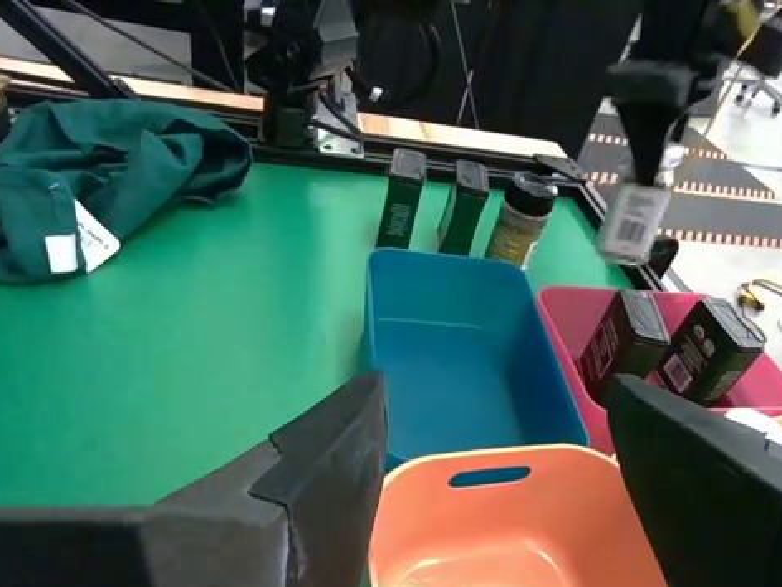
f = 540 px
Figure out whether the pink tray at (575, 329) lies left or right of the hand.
right
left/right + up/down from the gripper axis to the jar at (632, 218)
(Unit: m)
right by 0.140 and down by 0.038
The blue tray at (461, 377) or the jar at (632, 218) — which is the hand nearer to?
blue tray
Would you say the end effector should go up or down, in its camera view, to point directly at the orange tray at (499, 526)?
down
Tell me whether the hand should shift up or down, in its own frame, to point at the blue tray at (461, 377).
down
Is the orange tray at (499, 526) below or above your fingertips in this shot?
below
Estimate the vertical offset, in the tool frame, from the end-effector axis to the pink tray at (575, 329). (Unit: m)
down by 0.126
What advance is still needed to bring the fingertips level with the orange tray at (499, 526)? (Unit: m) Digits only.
0.155
